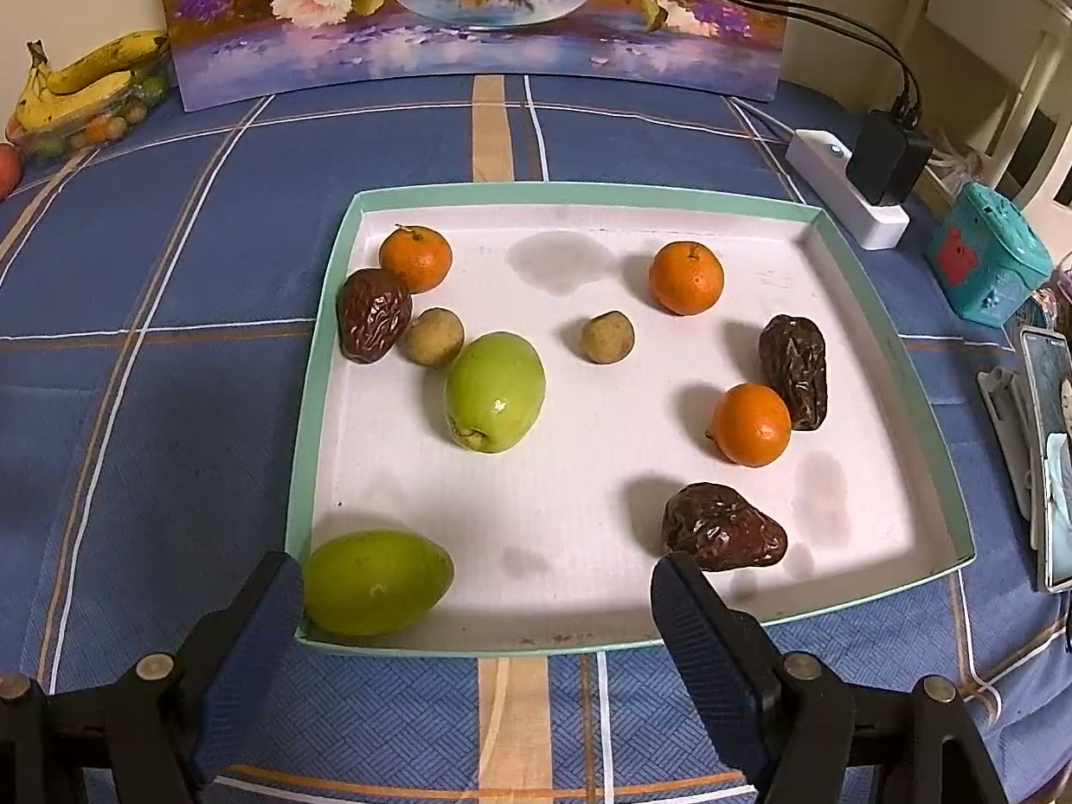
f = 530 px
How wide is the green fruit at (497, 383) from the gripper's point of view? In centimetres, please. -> That'd be about 3.8 centimetres.
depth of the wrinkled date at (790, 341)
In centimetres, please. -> It's roughly 21.0 centimetres from the lens.
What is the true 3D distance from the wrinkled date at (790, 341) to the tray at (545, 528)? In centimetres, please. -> I'd say 14.0 centimetres.
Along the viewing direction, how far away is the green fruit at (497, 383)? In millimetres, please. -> 195 millimetres or so.
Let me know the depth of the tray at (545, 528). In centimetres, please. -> About 20.2 centimetres.
